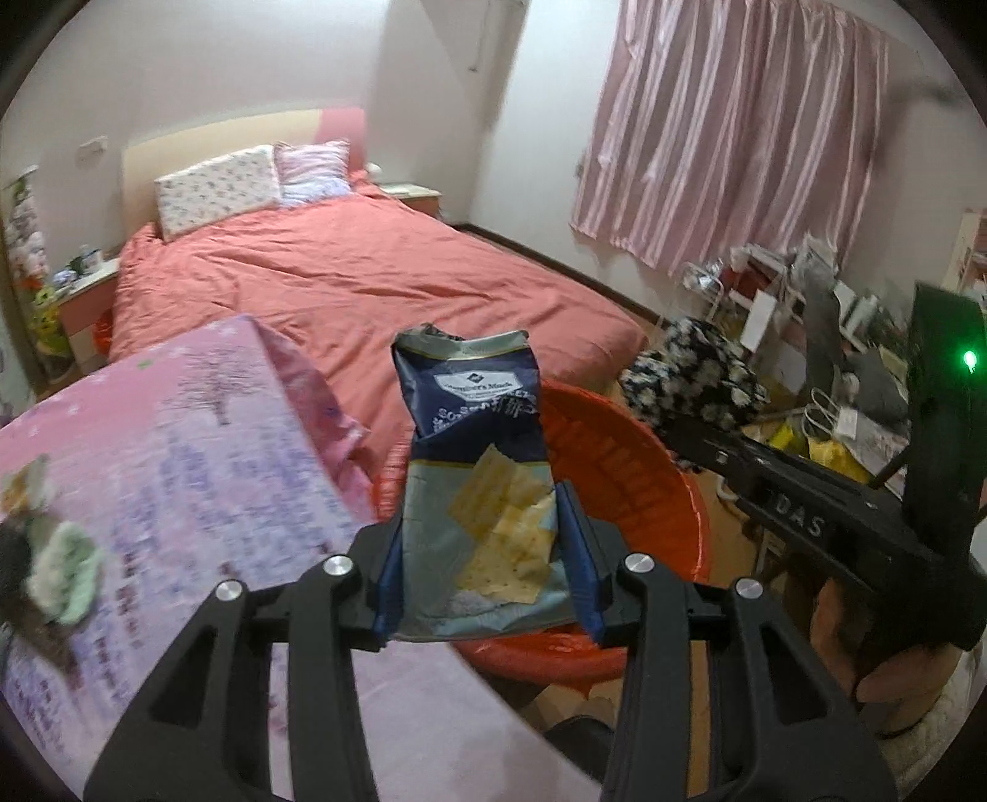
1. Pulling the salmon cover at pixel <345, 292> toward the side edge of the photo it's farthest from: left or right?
right
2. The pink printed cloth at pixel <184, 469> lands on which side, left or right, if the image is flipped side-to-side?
right
